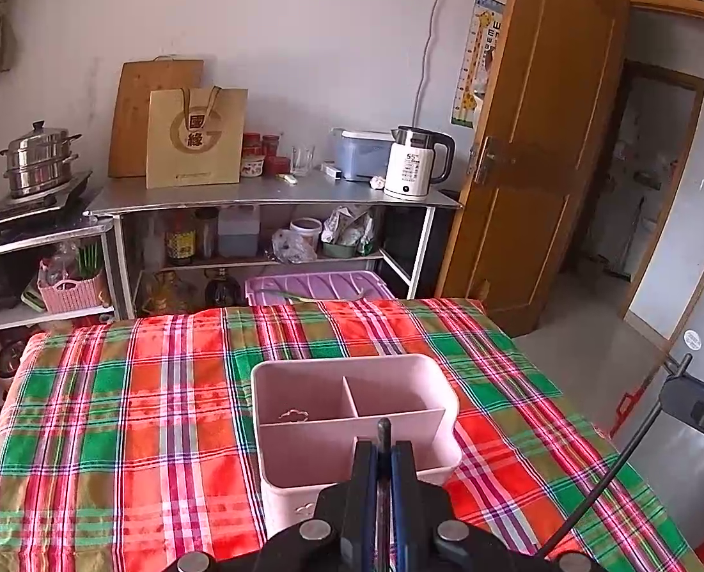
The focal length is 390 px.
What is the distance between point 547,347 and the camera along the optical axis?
6.482 feet

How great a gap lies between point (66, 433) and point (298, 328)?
35.3 centimetres

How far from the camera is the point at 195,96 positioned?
41.04 inches

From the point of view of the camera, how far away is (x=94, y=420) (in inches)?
14.33

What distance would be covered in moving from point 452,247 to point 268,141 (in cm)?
81.6

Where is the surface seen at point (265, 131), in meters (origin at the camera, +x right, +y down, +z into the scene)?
(-0.340, -0.609, 1.434)

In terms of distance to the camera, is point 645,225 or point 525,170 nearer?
point 525,170

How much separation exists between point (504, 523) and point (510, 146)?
4.392ft

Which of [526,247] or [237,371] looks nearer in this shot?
[237,371]

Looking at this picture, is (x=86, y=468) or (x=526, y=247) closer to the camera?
(x=86, y=468)

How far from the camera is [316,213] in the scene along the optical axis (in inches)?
64.08

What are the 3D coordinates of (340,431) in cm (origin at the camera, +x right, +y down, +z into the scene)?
(-0.9, 10.6, 27.5)

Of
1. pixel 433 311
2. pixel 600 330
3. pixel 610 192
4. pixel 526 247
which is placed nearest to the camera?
pixel 433 311

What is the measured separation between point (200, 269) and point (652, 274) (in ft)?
9.415

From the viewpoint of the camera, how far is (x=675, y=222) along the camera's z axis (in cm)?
204.2

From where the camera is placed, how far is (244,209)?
4.655 feet

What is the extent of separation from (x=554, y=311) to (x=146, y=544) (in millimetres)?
2623

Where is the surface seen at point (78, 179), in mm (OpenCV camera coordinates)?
(-904, -391, 1044)

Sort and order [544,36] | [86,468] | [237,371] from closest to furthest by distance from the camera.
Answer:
[86,468] → [237,371] → [544,36]

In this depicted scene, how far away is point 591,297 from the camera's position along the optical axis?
2738mm

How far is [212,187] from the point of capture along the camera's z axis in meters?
1.182

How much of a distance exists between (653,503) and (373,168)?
133.4 centimetres

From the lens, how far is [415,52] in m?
1.455
